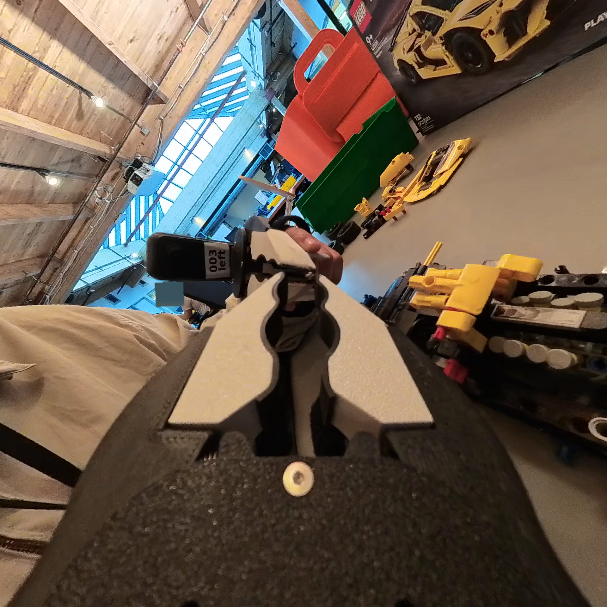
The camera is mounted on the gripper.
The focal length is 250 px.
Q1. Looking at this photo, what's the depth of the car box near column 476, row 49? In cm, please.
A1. 35.1 cm

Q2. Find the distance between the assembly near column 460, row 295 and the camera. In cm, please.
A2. 11.7 cm

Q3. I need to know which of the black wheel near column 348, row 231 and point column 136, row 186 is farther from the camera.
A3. point column 136, row 186

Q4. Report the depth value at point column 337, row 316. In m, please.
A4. 0.101 m

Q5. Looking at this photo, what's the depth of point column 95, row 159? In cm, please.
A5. 406.2 cm

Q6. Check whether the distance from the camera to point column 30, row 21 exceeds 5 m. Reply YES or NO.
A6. NO

